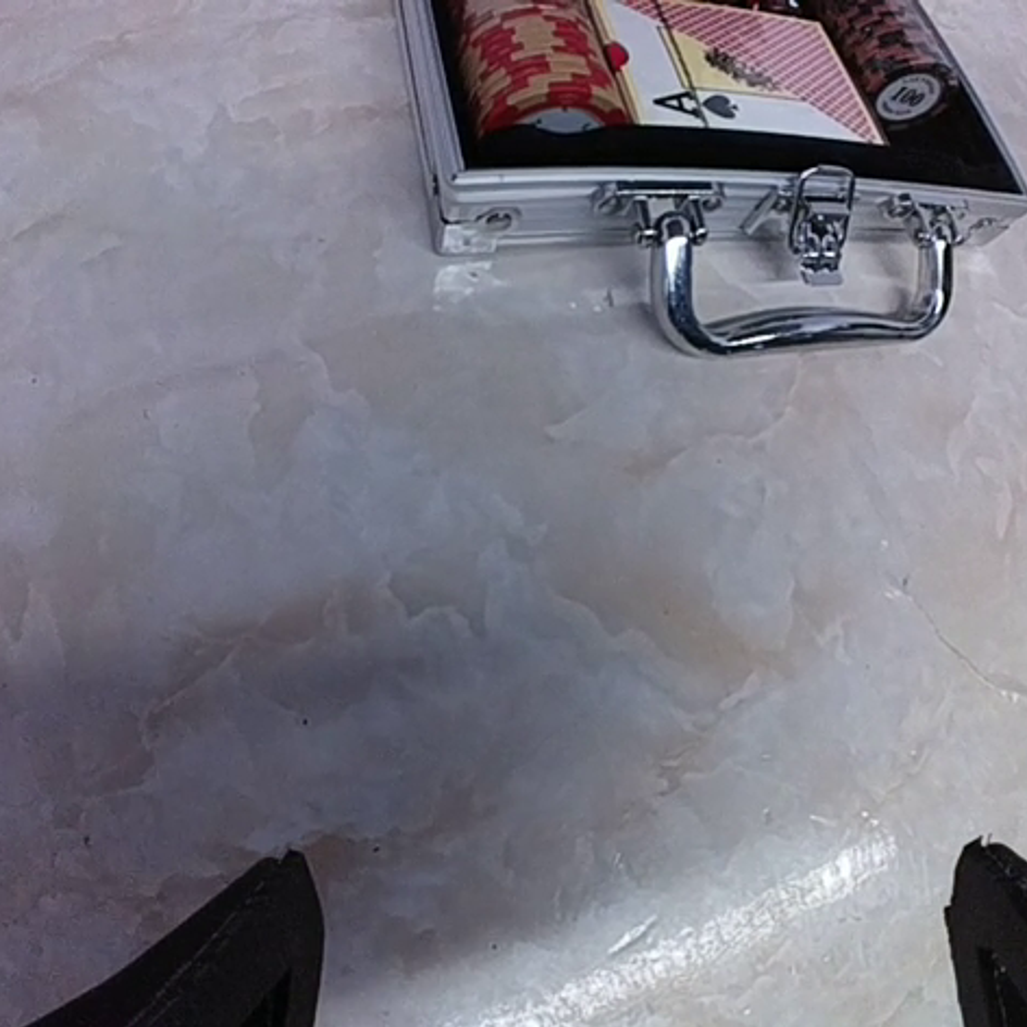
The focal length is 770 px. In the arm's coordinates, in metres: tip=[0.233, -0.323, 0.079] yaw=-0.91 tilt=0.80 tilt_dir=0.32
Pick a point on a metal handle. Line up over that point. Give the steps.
Metal handle: at (782, 327)
Where the gripper would land: (525, 840)
Error right in the picture ≈ 0.067 m
Error up in the picture ≈ 0.130 m
Picture right, in the arm's axes = (cos(yaw), sin(yaw)) = (cos(-0.91), sin(-0.91)) = (0.614, -0.790)
Picture up, in the arm's axes = (-sin(yaw), cos(yaw)) = (0.790, 0.614)
Move = error right × picture right + error up × picture up = 0.067 × (0.614, -0.790) + 0.130 × (0.790, 0.614) = (0.144, 0.027) m
Goal = tip + move = (0.233, -0.323) + (0.144, 0.027) = (0.377, -0.296) m
Distance to move = √(0.144² + 0.027²) = 0.147 m
Lined up before the move (within 0.02 m)? 0.147 ≥ 0.02, so no
